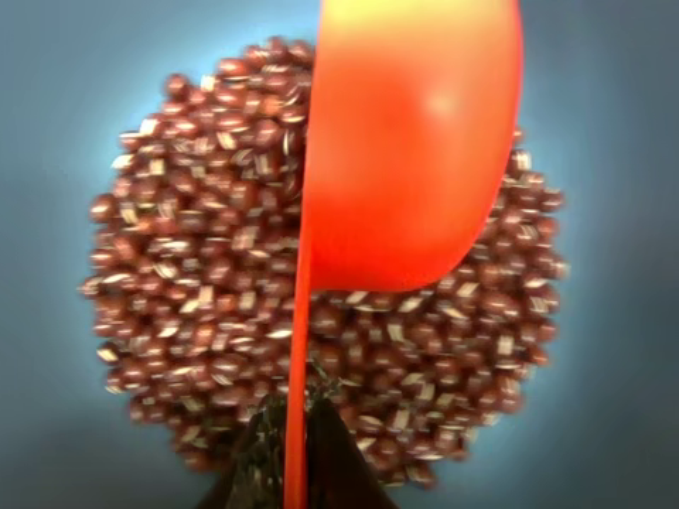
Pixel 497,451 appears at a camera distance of 11.5 cm.
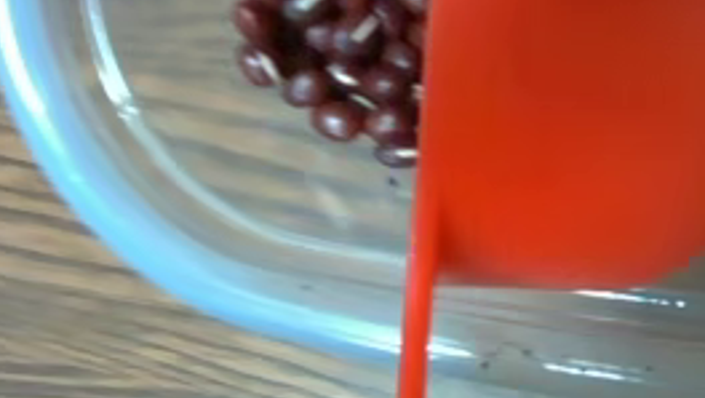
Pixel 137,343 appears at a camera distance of 20.4 cm.
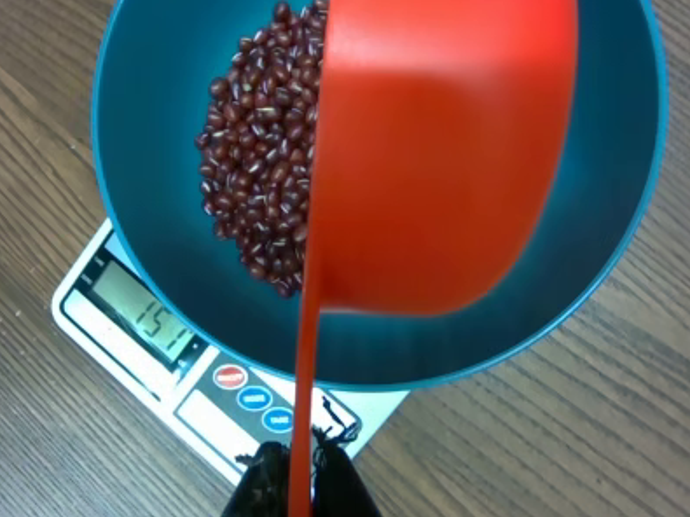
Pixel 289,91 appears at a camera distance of 21.2 cm.
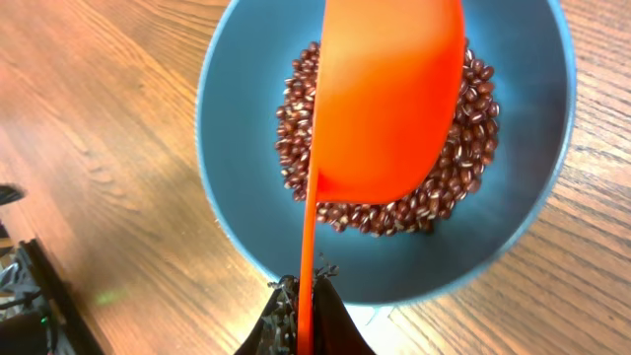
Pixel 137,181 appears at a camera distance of 37.4 cm.
